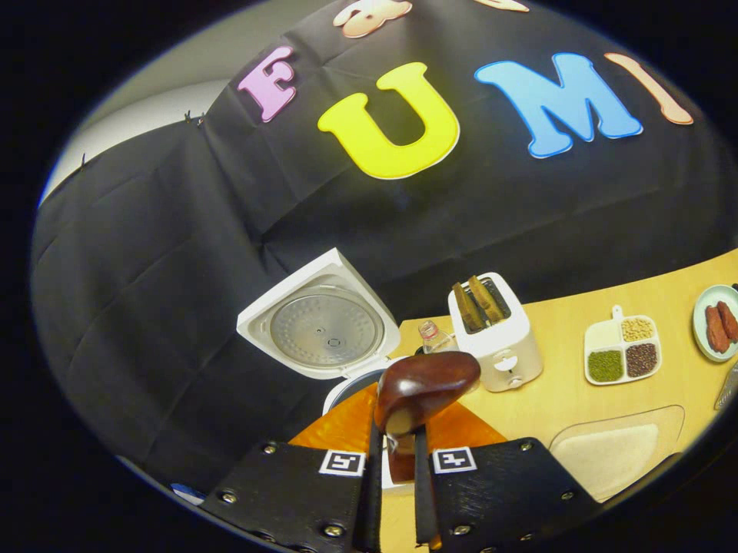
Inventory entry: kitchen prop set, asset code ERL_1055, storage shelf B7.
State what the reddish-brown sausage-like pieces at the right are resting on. They are resting on a pale green plate.
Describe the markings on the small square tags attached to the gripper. Black-and-white square marker patterns
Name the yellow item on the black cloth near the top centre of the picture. A letter U cutout
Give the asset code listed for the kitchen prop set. The asset code for the kitchen prop set is ERL_1055.
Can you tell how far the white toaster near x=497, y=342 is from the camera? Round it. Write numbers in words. thirty-two centimetres
